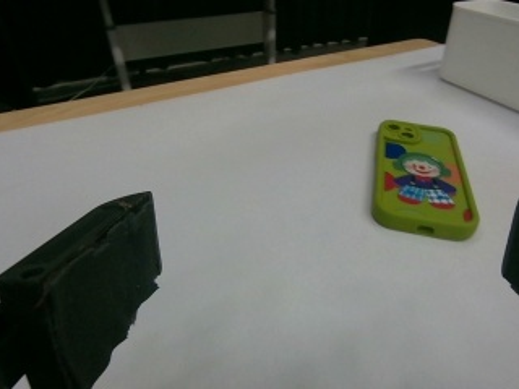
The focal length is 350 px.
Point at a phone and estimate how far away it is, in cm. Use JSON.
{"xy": [424, 201], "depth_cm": 26.5}
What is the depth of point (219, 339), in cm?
18.4
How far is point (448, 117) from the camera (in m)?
0.403
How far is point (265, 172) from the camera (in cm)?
30.3
